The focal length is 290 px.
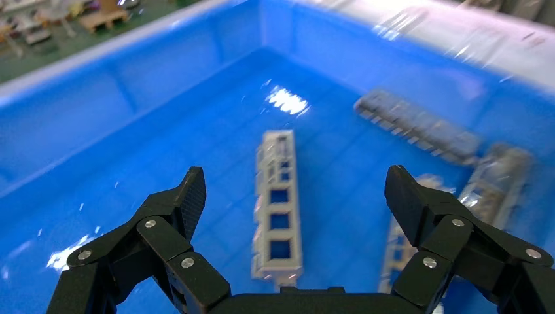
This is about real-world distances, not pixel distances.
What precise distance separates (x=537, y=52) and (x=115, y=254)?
50.7cm

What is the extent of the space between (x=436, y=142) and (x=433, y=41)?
0.721ft

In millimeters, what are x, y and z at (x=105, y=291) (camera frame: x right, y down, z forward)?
(-55, 41, 89)

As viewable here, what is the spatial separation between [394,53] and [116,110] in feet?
0.950

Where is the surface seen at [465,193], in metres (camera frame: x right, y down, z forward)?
(0.147, 0.026, 0.222)

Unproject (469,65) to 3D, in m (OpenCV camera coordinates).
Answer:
(0.160, -0.079, 0.236)

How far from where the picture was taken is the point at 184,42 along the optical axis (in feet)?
1.021

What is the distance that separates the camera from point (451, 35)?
40.7 cm

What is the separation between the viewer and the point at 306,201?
0.796 ft

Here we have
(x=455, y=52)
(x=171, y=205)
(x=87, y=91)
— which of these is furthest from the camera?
(x=455, y=52)

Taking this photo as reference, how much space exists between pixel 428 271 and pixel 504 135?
0.758ft

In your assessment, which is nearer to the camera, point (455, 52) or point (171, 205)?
point (171, 205)

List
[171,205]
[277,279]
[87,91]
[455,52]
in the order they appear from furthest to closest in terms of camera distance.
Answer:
1. [455,52]
2. [87,91]
3. [277,279]
4. [171,205]

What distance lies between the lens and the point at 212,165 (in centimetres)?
27.3

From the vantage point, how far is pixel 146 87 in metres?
0.309

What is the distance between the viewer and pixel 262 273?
190mm

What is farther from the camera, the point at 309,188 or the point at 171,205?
the point at 309,188

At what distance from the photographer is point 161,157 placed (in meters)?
0.281

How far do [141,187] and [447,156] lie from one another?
28.3 cm

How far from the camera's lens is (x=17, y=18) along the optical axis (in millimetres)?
2646

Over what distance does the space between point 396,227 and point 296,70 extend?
22.7cm

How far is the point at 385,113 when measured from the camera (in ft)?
0.930

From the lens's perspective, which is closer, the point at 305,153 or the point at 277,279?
the point at 277,279
